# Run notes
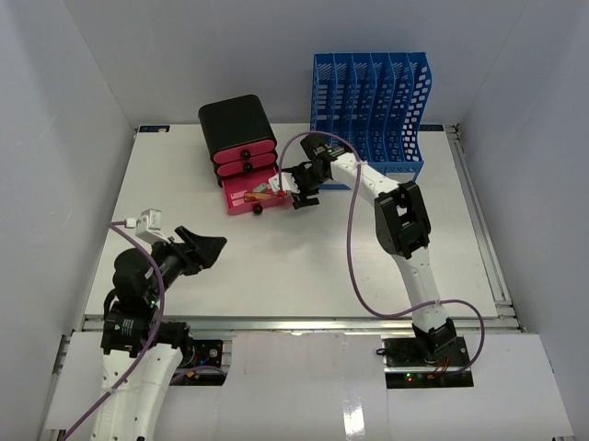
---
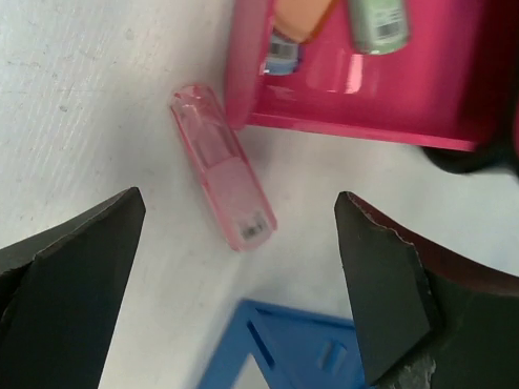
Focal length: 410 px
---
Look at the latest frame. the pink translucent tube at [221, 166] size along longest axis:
0.084 m
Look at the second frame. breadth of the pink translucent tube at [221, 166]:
0.024 m
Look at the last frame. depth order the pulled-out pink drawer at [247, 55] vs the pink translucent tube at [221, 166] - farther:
the pink translucent tube
